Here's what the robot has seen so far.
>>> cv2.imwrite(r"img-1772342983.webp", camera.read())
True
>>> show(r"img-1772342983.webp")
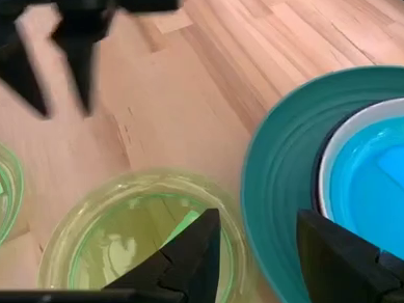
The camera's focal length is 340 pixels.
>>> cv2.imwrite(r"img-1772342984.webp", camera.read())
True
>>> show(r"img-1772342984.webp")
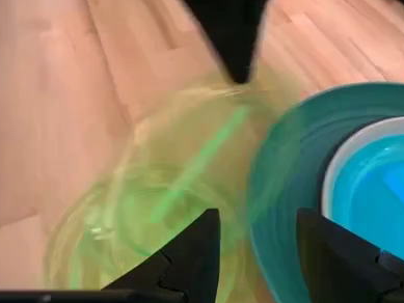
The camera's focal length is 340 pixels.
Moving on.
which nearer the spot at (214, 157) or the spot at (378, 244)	The spot at (378, 244)
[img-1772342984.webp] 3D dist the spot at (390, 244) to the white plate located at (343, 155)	7.6 cm
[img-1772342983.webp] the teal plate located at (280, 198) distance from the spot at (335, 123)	9.0 cm
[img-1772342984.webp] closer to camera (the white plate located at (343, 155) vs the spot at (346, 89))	The white plate located at (343, 155)
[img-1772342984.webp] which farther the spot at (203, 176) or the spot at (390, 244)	The spot at (203, 176)
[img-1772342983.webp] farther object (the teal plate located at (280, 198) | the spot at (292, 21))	The spot at (292, 21)
